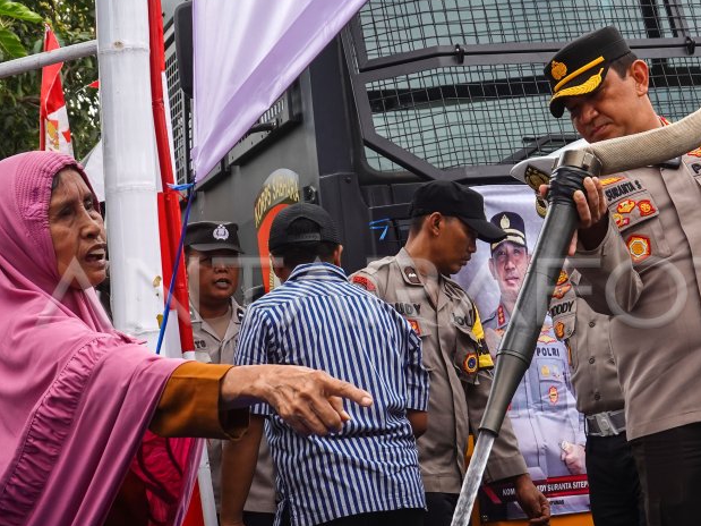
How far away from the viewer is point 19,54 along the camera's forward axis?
310 inches

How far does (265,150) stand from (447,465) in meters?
1.67

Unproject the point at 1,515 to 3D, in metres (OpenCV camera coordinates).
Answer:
(-0.58, 0.42, 2.39)

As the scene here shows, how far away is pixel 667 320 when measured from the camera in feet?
11.7

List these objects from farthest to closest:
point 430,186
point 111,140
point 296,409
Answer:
point 430,186 → point 111,140 → point 296,409

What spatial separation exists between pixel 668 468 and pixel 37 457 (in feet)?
5.74

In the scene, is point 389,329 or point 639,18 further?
point 639,18

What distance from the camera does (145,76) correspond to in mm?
3645

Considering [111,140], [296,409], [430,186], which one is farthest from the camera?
[430,186]

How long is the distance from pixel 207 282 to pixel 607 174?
2.79m

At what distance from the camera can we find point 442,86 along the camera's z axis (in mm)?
5097

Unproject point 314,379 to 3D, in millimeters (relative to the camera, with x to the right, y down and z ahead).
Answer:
(-52, 169, 2055)

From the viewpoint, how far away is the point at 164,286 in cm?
367

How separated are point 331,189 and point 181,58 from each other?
2.46 ft

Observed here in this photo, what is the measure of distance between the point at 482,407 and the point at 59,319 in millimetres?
2557

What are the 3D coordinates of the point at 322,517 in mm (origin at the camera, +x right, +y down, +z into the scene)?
(-83, 746, 4144)

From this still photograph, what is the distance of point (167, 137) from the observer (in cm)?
377

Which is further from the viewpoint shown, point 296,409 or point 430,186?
point 430,186

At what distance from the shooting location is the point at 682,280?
356 centimetres

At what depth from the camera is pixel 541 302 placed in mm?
2657

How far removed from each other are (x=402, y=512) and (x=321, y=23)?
195 cm

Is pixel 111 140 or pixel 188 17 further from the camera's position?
pixel 188 17

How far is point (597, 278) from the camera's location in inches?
138
